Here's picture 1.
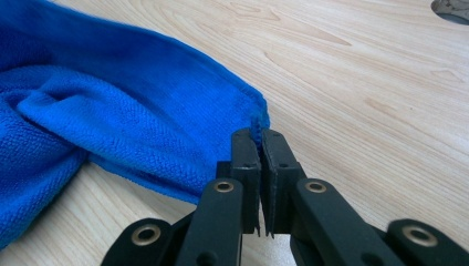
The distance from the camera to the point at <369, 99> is 17.5 centimetres.
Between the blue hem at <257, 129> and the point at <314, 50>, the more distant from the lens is the point at <314, 50>.
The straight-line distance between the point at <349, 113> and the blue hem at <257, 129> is 9.3 centimetres.
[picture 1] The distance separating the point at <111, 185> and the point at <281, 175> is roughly 12.2 centimetres.
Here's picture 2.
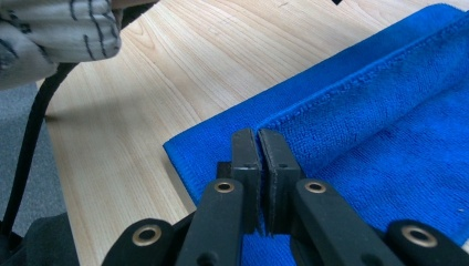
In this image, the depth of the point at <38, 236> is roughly 21.3 centimetres.
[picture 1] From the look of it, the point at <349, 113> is 16.9 centimetres from the camera.
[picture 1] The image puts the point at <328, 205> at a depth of 6.1 centimetres.
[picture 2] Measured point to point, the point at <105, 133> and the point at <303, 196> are 19.5 centimetres apart.
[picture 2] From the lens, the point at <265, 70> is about 23.5 centimetres away.
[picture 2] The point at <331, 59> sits 23.0 centimetres from the camera.
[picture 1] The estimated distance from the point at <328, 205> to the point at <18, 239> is 17.2 centimetres.
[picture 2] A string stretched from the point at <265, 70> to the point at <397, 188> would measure 14.7 centimetres.
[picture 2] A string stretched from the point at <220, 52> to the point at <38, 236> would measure 24.5 centimetres.
